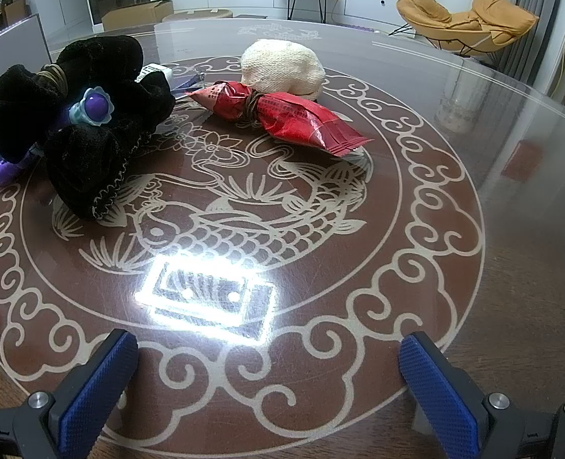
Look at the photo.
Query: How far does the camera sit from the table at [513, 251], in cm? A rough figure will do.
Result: 14cm
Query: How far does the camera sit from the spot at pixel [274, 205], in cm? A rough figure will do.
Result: 15cm
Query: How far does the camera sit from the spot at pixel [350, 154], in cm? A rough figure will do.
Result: 18cm
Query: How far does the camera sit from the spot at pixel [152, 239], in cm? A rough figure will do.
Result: 14cm
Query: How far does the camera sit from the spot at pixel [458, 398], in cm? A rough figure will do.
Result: 7cm
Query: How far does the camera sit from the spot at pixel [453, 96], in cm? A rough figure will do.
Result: 26cm
